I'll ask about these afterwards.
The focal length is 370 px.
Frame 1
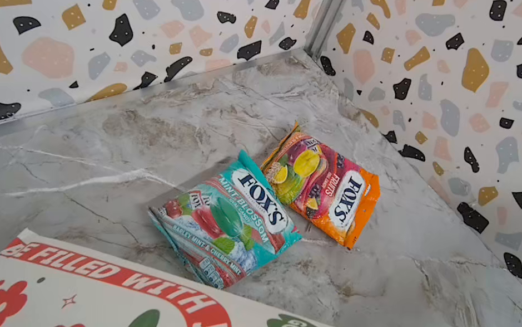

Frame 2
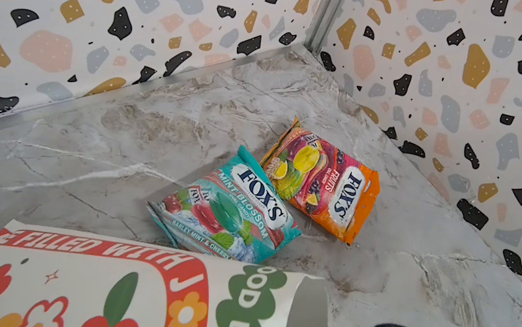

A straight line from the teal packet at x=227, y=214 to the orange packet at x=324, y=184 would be 150 millimetres long.
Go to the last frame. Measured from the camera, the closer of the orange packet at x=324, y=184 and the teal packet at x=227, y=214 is the teal packet.
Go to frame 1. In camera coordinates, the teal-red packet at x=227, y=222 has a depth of 434 millimetres.
